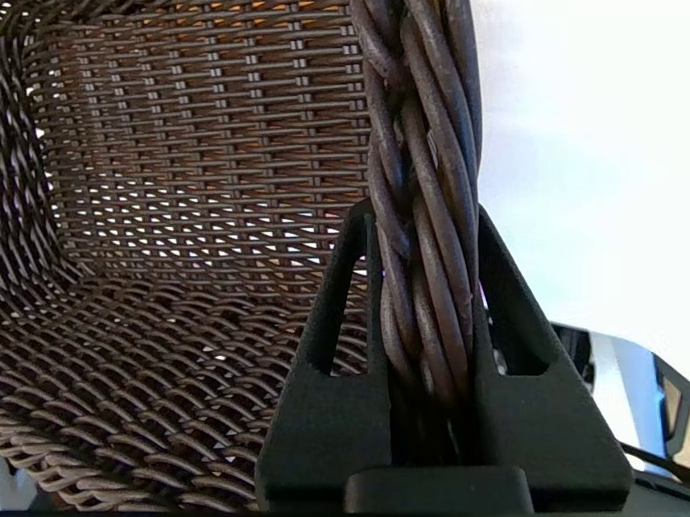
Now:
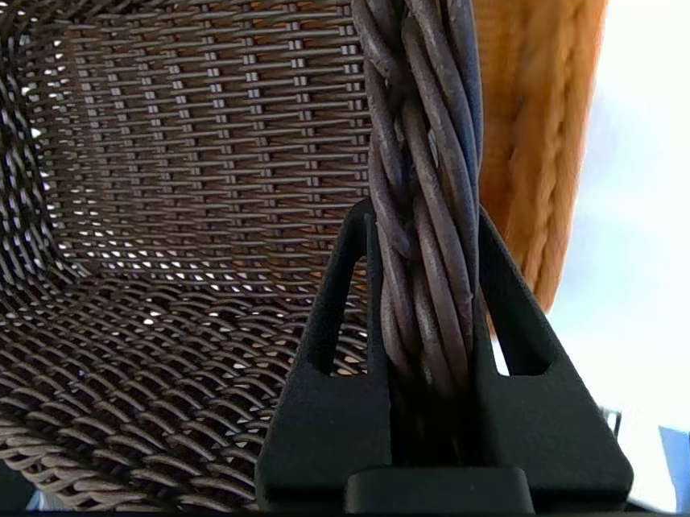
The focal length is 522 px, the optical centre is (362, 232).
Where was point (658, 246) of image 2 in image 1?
[574, 174]
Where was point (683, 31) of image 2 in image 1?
out of view
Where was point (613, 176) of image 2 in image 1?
[533, 111]
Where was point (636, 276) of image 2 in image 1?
[556, 204]
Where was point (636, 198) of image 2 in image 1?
[553, 130]
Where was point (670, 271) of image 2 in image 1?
[585, 197]
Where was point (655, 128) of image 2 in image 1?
[567, 64]
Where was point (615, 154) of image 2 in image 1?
[534, 90]
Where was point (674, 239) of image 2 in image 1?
[587, 167]
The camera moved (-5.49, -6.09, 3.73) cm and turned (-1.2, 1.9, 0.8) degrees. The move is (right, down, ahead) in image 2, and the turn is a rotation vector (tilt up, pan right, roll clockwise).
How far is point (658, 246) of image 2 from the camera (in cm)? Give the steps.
Match in image 1: (574, 174)
Lens distortion: small
Corrected for the turn = (574, 174) rotated by (1.2, -1.9, -0.8) degrees = (554, 161)
Shift in x = 554 - 658 = -104 px
Pixels from centre = 554 - 362 = 192 px
Depth = (focal length * move right - pixels from centre * move ahead) / shift = (522 * (-5.49) - 192 * 3.73) / (-104) = (-2865.78 - 716.16) / (-104) = -3581.94 / (-104) = 34.4 cm
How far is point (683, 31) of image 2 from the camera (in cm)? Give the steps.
Match in image 1: out of view, so can't triangulate
Depth ~ 30.5 cm
